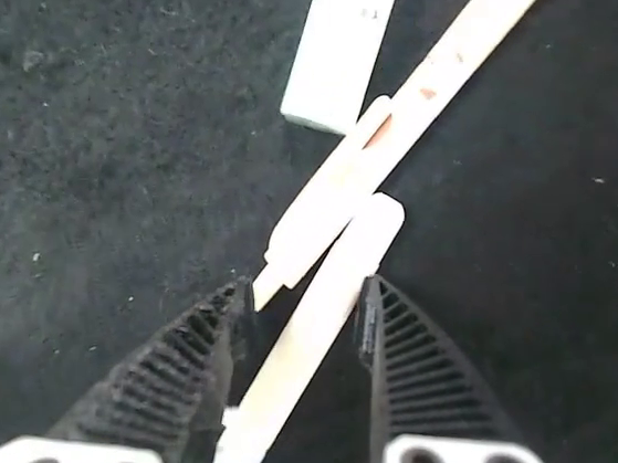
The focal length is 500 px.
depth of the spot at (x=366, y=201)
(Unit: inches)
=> 5.6
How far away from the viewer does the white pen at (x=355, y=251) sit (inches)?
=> 5.6
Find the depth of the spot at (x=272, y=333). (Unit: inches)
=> 5.8
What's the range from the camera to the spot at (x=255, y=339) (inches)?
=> 5.7
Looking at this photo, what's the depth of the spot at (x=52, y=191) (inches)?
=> 5.7
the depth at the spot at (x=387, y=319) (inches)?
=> 4.6
